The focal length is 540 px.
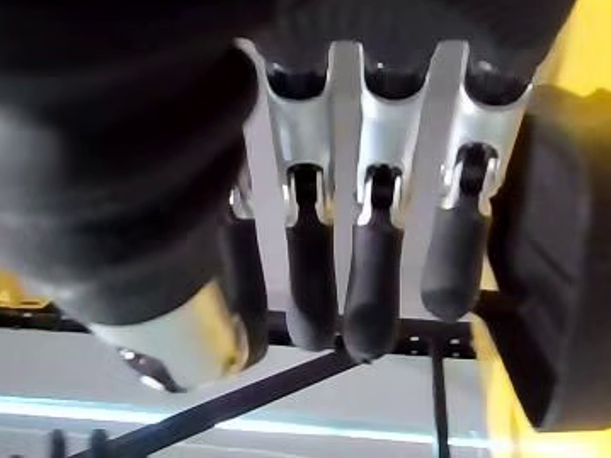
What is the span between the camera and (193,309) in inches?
3.64

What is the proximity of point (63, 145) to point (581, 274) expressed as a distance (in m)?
0.144

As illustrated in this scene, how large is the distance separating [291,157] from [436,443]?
47.0 cm

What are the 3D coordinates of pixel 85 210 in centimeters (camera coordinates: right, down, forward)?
(-2.6, -0.2, 6.6)

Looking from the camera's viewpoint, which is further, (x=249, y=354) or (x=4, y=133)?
(x=249, y=354)

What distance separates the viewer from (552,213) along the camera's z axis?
6.22 inches

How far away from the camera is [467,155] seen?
13.2cm

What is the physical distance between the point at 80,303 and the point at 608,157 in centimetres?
13.8

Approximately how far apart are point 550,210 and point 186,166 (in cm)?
12.4

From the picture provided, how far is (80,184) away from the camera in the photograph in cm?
6.2

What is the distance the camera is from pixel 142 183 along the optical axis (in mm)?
66

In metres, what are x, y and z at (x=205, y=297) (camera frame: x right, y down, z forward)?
(-0.017, 0.012, 0.093)

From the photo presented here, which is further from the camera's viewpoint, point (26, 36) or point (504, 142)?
point (504, 142)

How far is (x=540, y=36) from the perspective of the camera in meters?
0.099

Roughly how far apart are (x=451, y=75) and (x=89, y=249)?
0.089 metres

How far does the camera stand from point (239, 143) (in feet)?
0.268

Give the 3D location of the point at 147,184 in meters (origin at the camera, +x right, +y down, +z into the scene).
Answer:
(-0.019, -0.005, 0.067)

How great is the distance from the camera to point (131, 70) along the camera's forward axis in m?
0.057

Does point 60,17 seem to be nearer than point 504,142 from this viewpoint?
Yes

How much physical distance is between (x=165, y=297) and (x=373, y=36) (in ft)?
0.193

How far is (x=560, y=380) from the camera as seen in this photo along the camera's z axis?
16.8 centimetres
